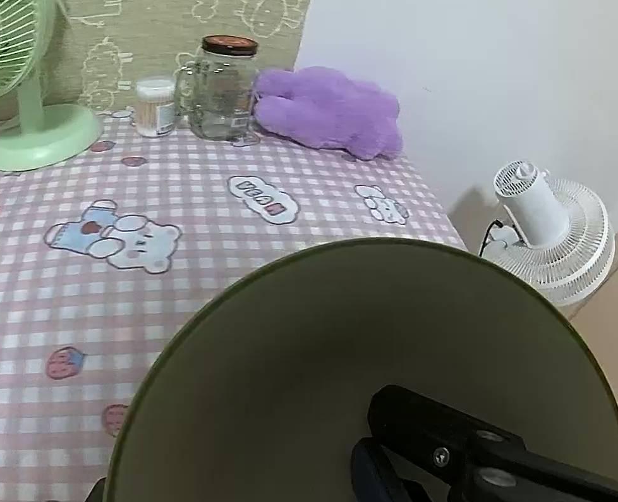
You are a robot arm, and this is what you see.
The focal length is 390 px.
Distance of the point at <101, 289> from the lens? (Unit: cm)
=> about 28.9 centimeters
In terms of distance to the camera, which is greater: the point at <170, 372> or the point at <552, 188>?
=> the point at <552, 188>
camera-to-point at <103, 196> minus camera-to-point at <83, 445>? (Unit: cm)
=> about 18.0 centimeters
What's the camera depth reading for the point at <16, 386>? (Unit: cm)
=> about 20.7 centimeters
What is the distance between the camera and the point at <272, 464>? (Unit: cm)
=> about 9.5 centimeters
